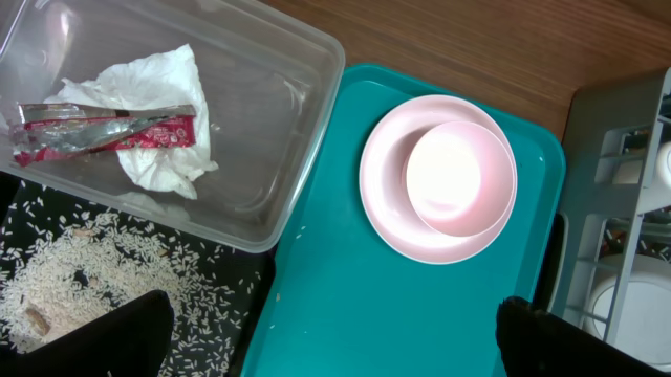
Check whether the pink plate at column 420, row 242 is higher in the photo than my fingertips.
Yes

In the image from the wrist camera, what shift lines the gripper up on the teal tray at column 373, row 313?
0.042 m to the right, 0.221 m down

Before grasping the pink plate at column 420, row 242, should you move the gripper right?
Yes

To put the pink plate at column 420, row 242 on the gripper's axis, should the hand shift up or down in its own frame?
Down

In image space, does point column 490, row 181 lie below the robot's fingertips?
No

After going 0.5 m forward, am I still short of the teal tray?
No

